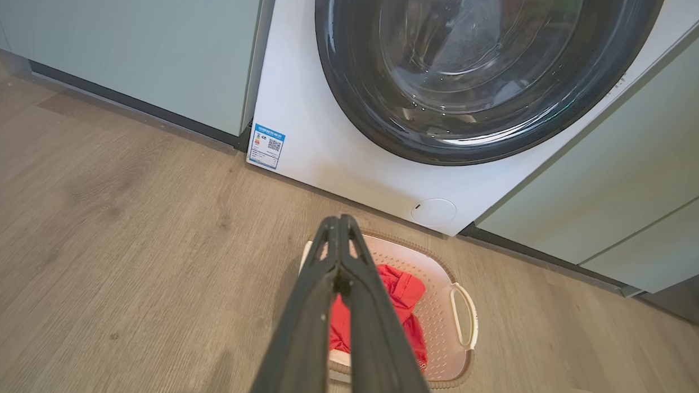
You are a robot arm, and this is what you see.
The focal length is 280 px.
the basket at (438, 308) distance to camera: 52.3 cm.
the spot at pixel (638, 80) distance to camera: 46.2 cm.
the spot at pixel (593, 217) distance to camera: 72.5 cm.
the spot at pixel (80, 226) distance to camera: 47.2 cm.
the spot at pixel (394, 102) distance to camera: 51.1 cm.
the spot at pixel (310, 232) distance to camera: 65.1 cm.
